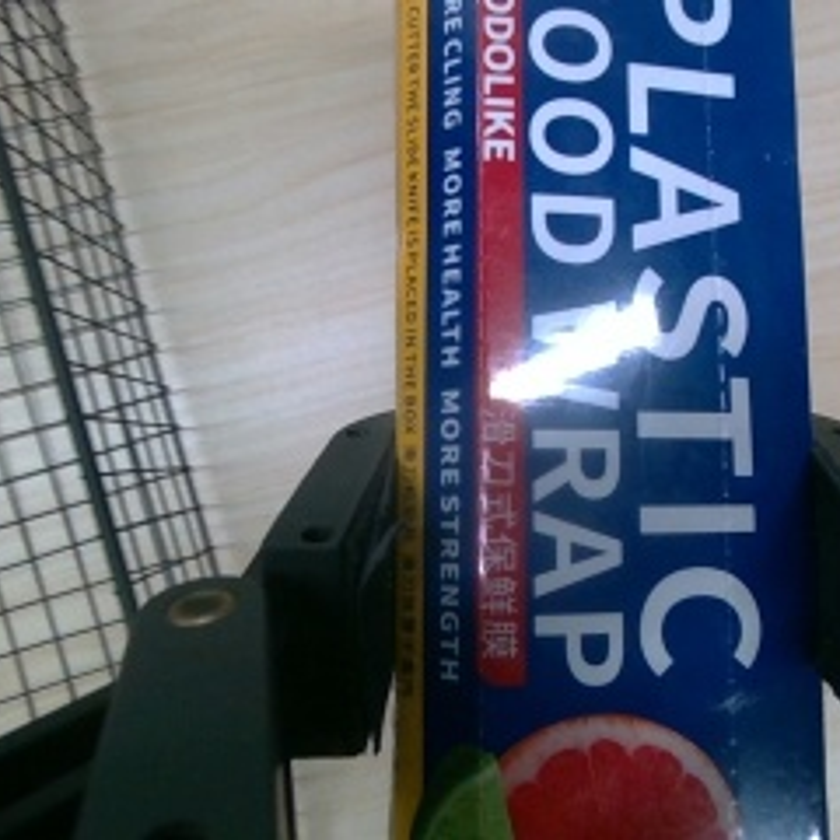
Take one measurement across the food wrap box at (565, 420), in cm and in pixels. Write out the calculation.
True size ≈ 4.7 cm
Edge pixels: (400, 420), (806, 420)
Size in the image = 806 − 400 = 406 px
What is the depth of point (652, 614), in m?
0.081
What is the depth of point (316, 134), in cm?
24.7
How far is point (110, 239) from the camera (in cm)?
23.9
